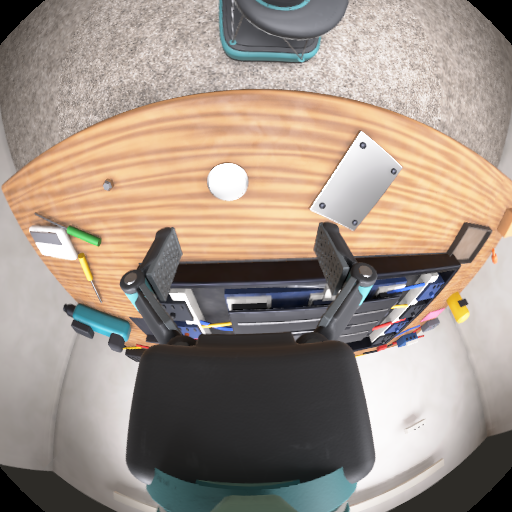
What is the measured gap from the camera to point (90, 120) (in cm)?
67.5

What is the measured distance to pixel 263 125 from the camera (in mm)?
247

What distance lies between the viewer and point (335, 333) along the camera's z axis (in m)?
0.08

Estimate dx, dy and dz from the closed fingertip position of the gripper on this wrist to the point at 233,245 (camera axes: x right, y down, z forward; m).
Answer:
(-0.040, -0.009, 0.271)

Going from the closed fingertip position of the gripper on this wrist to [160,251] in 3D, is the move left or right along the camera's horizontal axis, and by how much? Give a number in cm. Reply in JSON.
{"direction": "left", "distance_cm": 4.9}

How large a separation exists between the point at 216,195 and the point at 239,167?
0.06 m

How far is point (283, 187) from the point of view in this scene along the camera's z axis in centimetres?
32.0

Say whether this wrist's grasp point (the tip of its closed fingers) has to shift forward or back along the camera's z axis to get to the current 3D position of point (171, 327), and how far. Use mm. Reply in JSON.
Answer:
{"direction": "back", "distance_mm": 59}

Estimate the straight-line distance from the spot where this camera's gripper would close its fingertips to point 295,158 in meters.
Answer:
0.21

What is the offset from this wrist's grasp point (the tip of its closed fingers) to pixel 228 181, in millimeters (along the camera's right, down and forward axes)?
(-37, -104, 161)

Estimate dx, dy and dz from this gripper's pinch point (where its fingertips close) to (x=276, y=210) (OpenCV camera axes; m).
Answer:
(0.043, -0.069, 0.216)

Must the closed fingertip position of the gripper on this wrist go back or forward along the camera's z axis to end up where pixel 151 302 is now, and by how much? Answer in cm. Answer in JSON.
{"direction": "back", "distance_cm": 5.5}

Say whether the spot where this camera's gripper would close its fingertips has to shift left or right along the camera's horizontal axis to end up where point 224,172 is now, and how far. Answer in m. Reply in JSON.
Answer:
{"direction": "left", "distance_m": 0.042}

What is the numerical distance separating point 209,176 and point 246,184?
61mm

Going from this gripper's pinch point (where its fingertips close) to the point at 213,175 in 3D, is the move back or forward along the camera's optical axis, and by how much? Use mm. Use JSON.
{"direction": "forward", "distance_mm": 152}

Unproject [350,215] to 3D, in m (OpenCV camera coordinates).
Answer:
(0.182, -0.078, 0.351)

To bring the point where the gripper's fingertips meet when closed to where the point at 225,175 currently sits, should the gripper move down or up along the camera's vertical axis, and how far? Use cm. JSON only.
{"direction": "up", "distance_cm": 11.1}

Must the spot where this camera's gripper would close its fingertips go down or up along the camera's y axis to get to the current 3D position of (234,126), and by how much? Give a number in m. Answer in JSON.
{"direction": "up", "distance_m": 0.175}

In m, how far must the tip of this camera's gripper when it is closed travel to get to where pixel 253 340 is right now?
0.09

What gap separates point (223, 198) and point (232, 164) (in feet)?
0.20
